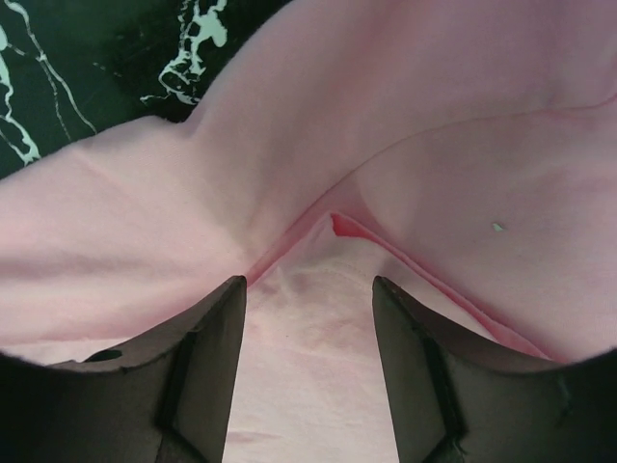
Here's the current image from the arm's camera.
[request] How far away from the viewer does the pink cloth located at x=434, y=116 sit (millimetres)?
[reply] 115mm
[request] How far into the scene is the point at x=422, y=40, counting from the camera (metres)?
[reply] 0.105m
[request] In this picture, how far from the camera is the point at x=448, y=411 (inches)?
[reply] 2.7in
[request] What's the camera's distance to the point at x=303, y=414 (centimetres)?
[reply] 23.6cm
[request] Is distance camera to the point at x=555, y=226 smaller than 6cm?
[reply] no
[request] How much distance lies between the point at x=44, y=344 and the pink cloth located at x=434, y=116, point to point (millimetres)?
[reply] 315mm
